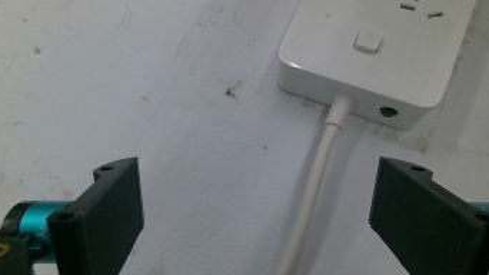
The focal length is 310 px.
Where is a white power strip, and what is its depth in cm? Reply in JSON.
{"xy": [368, 49], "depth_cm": 16.0}
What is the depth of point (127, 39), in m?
0.222
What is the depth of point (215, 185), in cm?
18.4
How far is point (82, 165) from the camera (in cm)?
20.1
